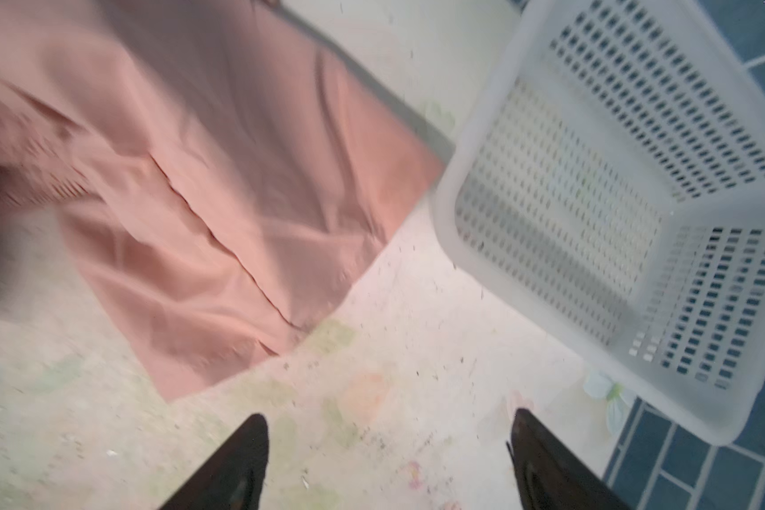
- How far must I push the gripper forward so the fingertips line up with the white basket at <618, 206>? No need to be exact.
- 28 cm.
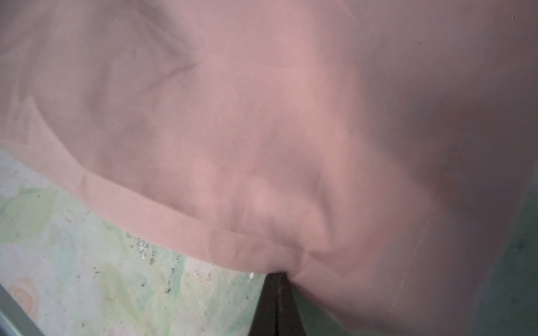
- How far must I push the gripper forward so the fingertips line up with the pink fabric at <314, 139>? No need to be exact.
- 2 cm.
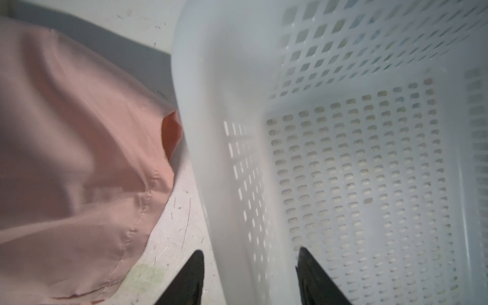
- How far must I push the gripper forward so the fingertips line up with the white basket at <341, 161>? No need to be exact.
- 9 cm.
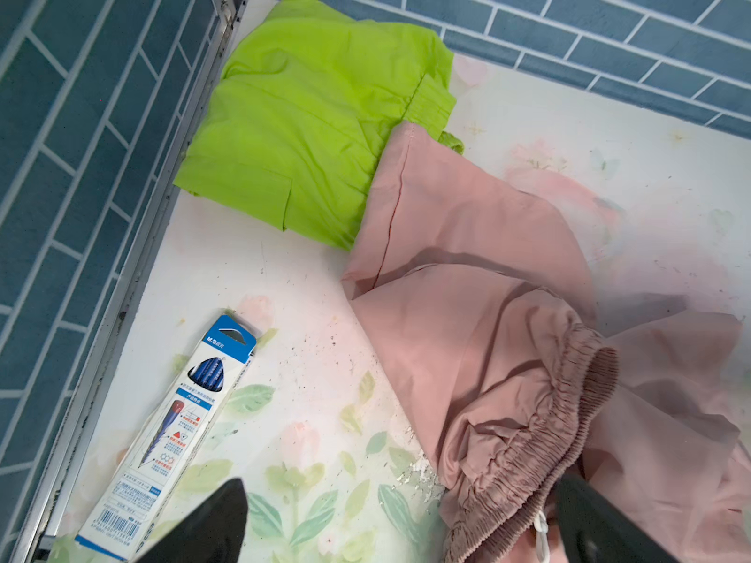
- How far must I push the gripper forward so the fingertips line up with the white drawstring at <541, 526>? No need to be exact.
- 9 cm.
